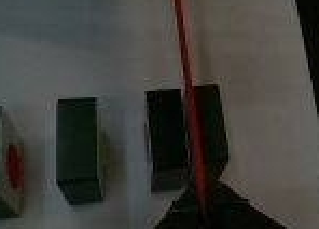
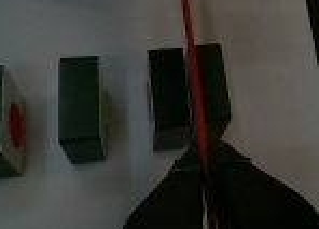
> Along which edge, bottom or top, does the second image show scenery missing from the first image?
bottom
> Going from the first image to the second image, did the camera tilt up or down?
down
